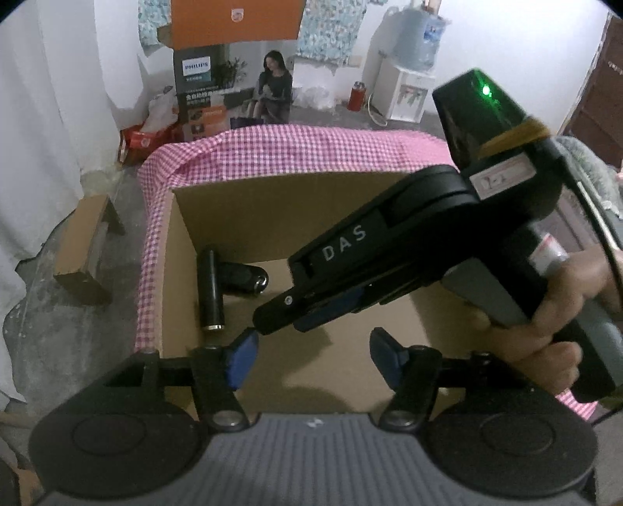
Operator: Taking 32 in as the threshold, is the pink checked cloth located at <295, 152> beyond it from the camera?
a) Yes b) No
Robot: b
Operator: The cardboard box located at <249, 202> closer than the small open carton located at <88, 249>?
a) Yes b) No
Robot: a
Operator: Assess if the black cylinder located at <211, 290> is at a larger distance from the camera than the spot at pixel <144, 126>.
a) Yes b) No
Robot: b
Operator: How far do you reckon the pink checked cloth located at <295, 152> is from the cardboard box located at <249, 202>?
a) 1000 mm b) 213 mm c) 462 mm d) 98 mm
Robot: b
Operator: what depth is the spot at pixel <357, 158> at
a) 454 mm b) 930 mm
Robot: a
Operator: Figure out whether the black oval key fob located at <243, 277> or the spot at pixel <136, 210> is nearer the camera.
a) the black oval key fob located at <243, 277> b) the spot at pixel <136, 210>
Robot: a
